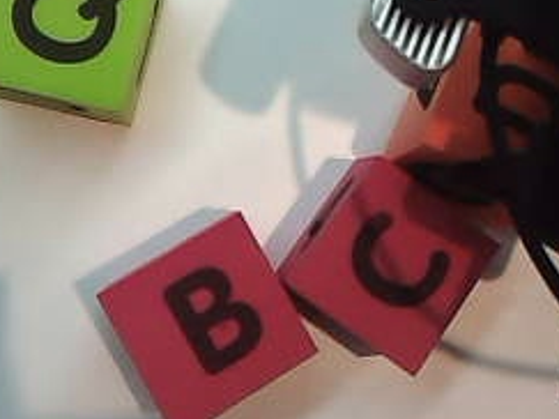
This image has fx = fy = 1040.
> Scanning the photo from right to left, which object comes up first: the red block at (208, 325) or the lime-green cube at (65, 14)?
[1] the lime-green cube
[2] the red block
[2] the red block
> If I want a cropped picture showing the red block at (208, 325) without the lime-green cube at (65, 14), should I cut from the left or right side?
[1] right
[2] left
[2] left
